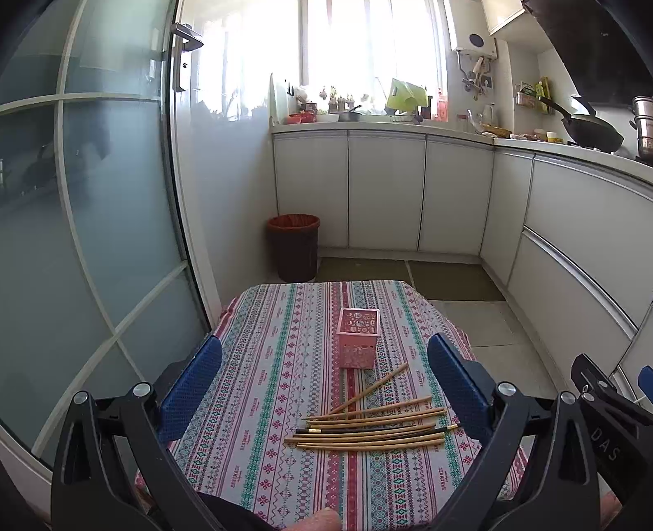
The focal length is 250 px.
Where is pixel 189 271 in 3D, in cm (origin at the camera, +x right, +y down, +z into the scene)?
(-31.4, 1.3, 52.2)

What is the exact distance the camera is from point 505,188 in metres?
0.985

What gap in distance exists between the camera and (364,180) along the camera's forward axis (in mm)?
1253

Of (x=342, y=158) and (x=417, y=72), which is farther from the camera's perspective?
(x=417, y=72)

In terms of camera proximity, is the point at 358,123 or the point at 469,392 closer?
the point at 469,392

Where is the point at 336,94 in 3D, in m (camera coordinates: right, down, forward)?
(0.071, -1.245, 1.547)

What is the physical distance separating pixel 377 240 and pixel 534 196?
874mm

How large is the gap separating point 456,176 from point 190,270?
1275 mm

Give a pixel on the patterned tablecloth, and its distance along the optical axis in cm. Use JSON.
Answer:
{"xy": [260, 368], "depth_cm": 47.7}

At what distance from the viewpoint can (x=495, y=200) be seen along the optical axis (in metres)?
1.108

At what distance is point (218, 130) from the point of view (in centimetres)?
71.4

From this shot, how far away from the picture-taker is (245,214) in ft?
3.301

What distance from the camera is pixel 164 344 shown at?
1.391 feet

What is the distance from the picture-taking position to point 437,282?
1.236 m

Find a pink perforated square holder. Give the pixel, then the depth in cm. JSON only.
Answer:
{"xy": [358, 338], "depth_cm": 43.8}

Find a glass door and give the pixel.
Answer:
(79, 227)

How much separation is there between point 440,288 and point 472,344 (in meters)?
0.405

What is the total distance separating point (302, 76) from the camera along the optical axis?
5.043 ft

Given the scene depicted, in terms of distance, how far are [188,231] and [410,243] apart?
1182 millimetres

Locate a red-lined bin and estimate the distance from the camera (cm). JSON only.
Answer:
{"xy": [293, 245], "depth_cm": 118.2}

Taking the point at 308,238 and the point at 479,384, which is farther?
the point at 308,238
